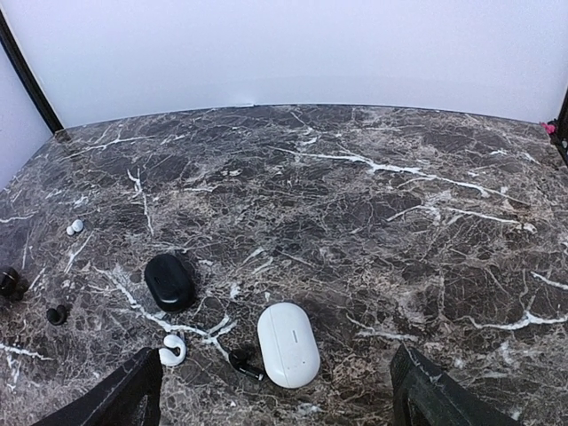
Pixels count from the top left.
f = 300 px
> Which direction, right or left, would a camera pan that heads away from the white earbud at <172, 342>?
right
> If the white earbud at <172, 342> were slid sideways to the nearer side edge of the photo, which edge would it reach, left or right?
left
